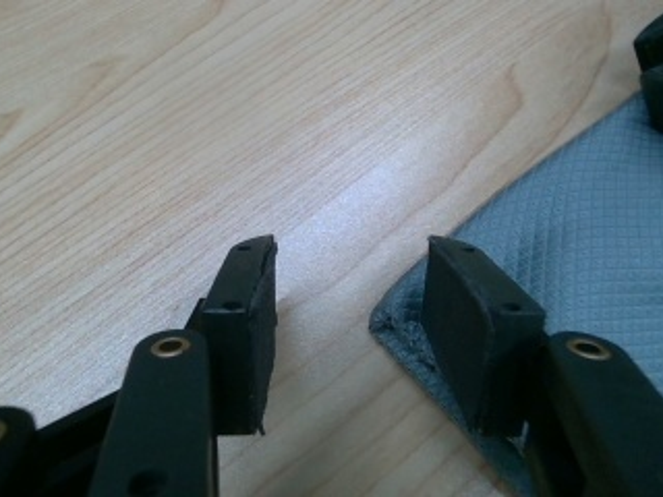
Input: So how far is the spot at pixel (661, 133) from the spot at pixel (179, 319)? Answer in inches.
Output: Estimated: 5.8 inches.
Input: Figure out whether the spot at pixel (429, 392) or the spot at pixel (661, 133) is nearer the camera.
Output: I'd say the spot at pixel (429, 392).
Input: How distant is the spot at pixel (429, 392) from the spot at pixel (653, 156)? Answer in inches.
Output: The distance is about 3.8 inches.
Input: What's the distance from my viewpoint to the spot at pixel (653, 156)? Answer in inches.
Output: 5.3 inches or so.
